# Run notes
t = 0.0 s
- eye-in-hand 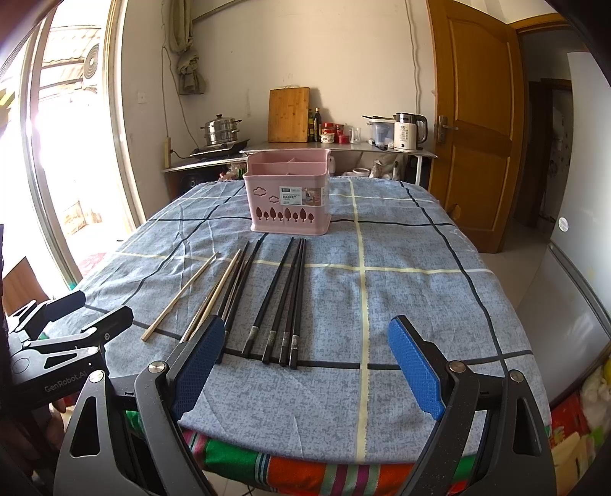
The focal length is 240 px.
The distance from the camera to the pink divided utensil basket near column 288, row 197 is 394 millimeters.
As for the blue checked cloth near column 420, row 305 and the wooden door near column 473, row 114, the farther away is the wooden door.
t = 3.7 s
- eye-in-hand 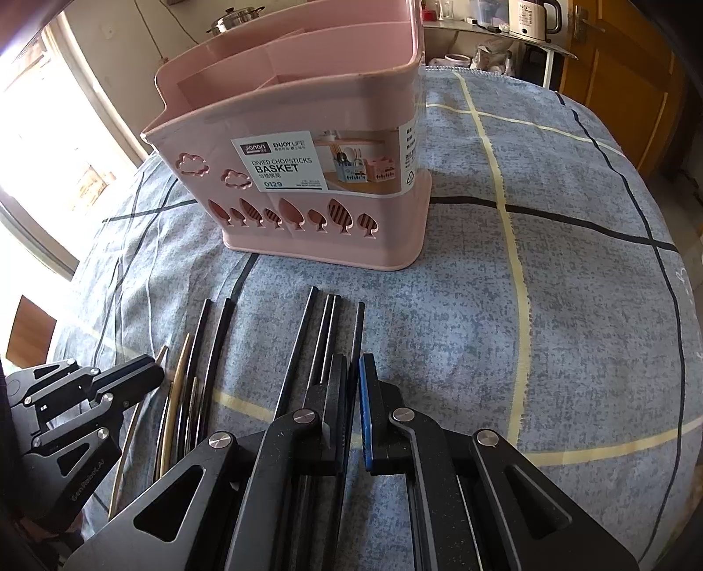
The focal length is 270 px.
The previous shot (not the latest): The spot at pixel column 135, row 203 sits 1291 millimeters from the camera.
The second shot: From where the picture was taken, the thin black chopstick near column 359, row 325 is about 140 millimeters away.
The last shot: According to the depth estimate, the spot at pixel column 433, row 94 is 246 millimeters from the camera.
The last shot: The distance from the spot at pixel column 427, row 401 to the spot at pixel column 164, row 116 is 214 millimeters.
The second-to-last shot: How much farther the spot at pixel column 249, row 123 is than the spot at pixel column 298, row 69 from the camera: 282 millimeters.
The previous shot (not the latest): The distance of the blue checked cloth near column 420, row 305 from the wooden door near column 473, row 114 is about 1551 millimeters.
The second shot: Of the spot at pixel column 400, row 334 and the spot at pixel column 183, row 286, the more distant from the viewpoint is the spot at pixel column 183, row 286.
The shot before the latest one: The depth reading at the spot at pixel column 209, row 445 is 134 millimeters.
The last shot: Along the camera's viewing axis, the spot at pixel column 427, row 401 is 116 millimeters out.
